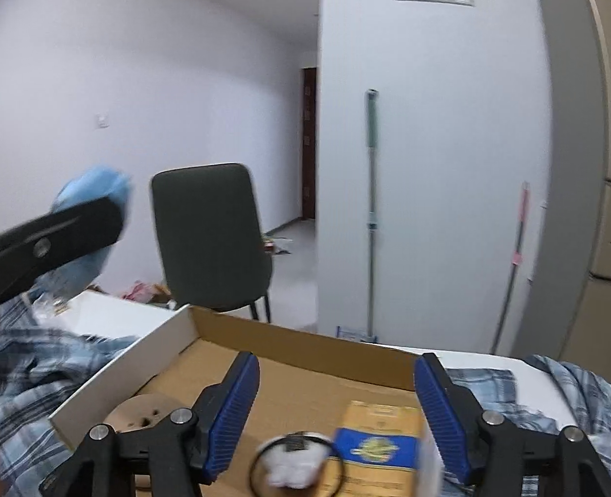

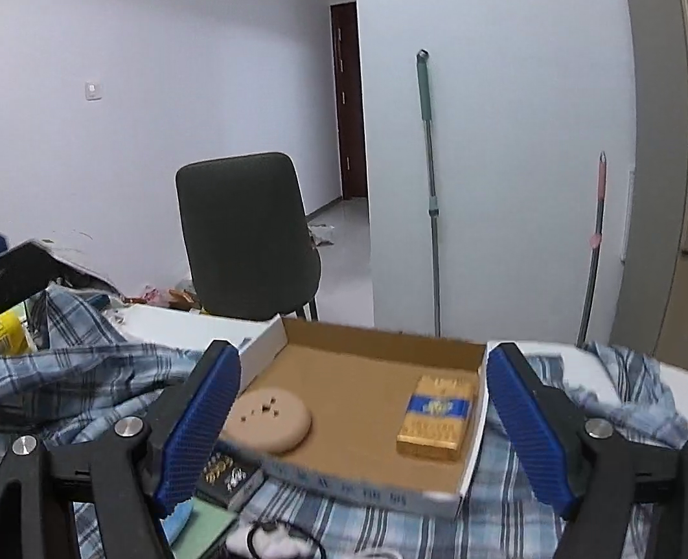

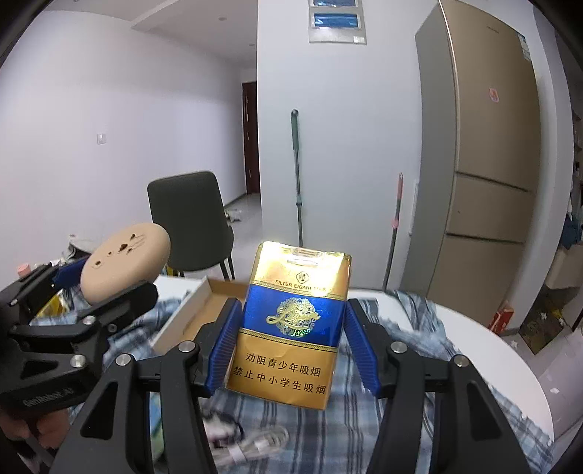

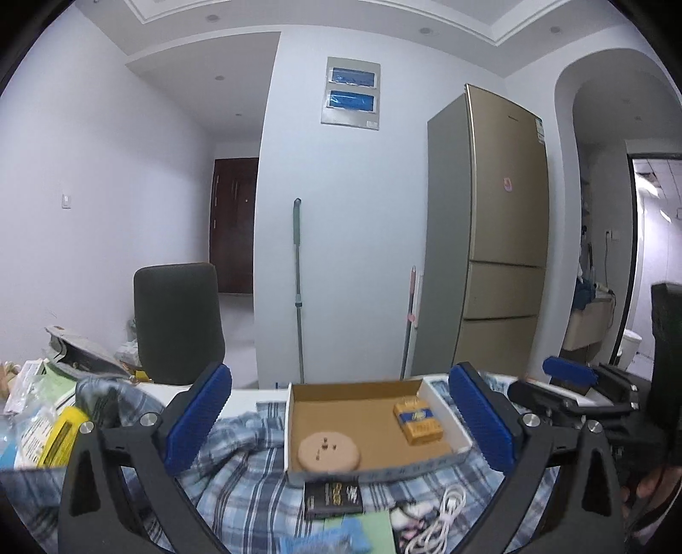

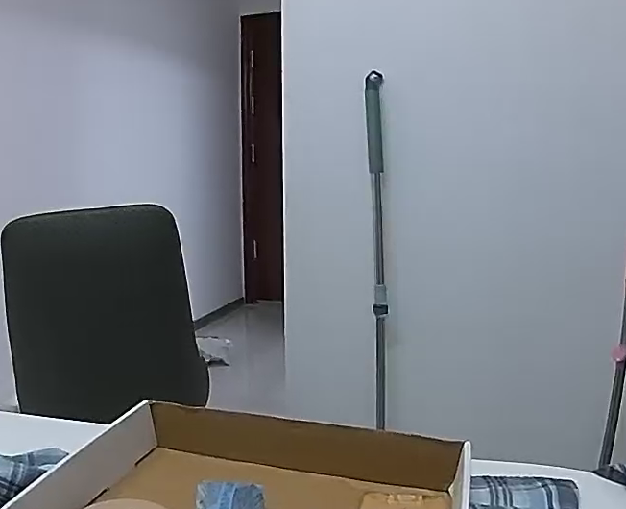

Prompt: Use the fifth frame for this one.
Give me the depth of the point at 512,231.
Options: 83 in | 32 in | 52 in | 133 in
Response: 52 in

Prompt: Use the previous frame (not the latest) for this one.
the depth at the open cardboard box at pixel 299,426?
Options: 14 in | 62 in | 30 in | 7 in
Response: 14 in

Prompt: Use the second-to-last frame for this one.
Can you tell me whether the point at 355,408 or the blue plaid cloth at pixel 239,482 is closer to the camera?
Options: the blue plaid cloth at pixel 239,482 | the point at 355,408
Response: the blue plaid cloth at pixel 239,482

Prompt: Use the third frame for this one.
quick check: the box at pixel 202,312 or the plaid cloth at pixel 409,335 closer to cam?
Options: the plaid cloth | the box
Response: the plaid cloth

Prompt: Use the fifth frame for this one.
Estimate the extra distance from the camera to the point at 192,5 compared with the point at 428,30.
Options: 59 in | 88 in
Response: 88 in

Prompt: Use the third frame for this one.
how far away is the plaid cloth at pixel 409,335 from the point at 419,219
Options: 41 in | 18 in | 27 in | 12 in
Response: 41 in

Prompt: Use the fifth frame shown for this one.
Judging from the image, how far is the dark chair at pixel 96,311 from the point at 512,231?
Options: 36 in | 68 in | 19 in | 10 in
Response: 36 in

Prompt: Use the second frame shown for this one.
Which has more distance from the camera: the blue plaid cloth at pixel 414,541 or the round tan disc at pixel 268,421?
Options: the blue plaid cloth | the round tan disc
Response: the round tan disc

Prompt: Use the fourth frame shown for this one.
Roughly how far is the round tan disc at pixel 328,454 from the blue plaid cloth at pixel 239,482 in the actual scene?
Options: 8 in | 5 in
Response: 5 in

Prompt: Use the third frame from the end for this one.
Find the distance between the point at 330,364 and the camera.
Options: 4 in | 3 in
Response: 4 in

